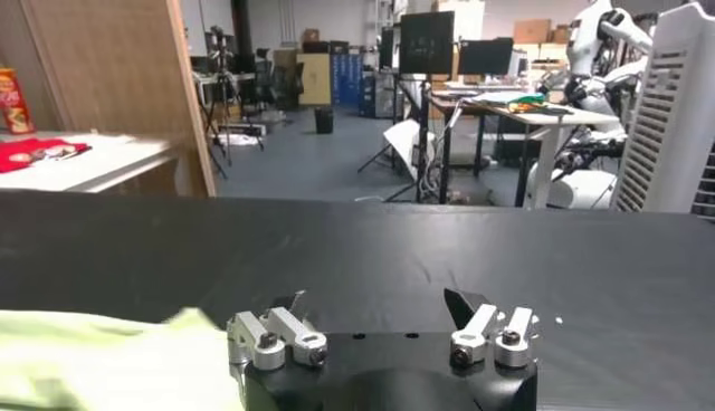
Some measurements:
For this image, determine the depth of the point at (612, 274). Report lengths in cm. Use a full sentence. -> From where the picture was taken, the point at (612, 274) is about 41 cm away.
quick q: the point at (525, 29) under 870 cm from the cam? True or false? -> True.
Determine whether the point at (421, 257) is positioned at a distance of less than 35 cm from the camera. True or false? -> False.
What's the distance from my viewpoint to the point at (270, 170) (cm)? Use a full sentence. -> The point at (270, 170) is at a depth of 366 cm.
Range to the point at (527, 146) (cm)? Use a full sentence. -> The z-distance from the camera to the point at (527, 146) is 217 cm.
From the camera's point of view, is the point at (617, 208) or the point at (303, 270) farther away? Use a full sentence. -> Comparing how far the point at (303, 270) and the point at (617, 208) are from the camera, the farther is the point at (617, 208).
